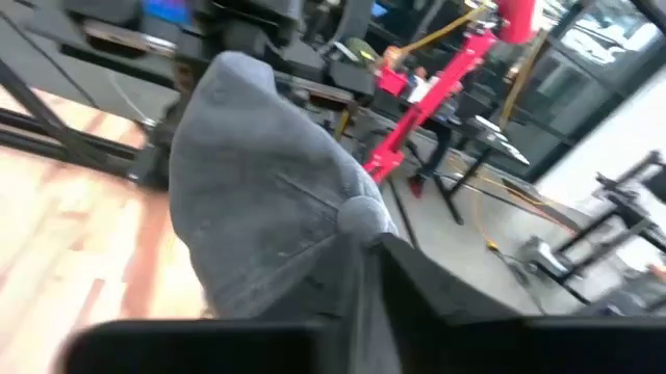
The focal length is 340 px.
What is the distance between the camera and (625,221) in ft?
9.01

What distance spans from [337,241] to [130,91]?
2.52 m

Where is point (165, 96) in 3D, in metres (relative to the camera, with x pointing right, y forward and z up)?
(-1.186, 2.306, 0.626)

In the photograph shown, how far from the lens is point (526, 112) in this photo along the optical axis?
182.00 inches

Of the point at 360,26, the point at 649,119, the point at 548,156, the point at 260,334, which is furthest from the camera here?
the point at 548,156

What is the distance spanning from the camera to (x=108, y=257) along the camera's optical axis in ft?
1.73

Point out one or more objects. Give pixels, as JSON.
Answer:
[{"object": "top button", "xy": [358, 220]}]

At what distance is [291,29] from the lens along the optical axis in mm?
215

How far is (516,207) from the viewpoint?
4319 mm

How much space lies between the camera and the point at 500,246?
3251 millimetres

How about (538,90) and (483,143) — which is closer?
(483,143)

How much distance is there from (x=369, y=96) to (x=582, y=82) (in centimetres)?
535.9

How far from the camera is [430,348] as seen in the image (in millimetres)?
64

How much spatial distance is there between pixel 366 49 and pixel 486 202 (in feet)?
7.27

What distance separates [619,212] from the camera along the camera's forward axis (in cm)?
274.5

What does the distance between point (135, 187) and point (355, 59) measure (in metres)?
2.57

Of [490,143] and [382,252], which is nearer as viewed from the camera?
[382,252]

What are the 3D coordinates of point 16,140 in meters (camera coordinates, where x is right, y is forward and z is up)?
(-0.554, 0.576, 0.080)
